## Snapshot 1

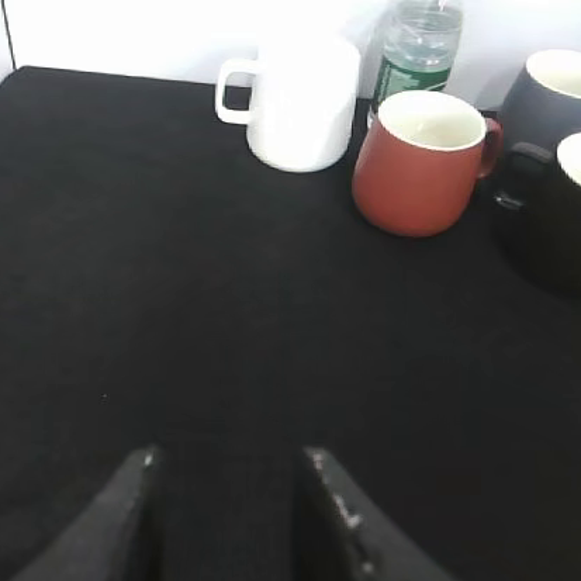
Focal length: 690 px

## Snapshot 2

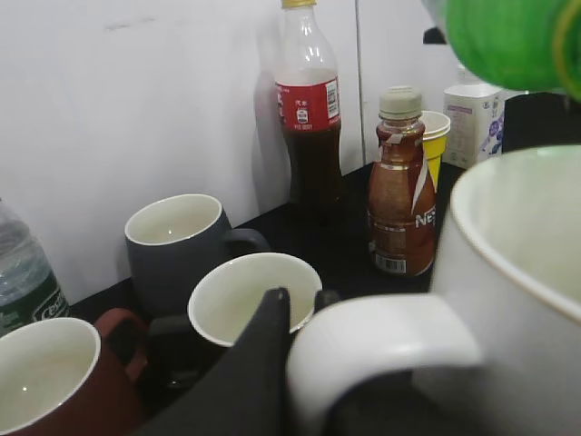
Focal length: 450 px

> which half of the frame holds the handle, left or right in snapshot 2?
Left
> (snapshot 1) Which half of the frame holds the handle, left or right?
Right
